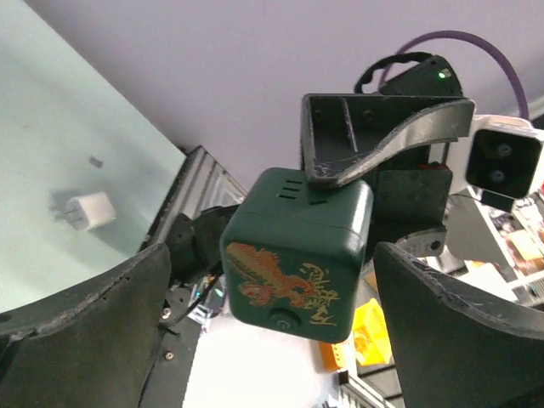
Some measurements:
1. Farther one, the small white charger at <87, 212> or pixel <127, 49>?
pixel <127, 49>
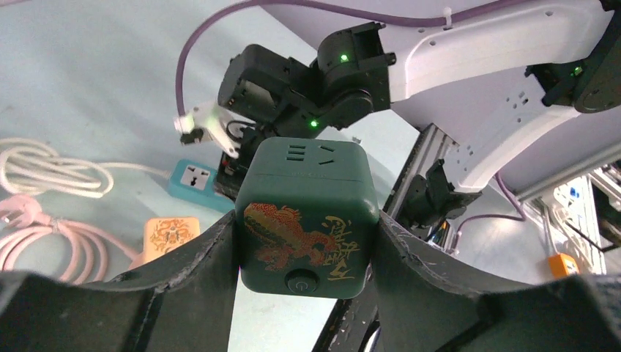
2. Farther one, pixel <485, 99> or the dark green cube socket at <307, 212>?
pixel <485, 99>
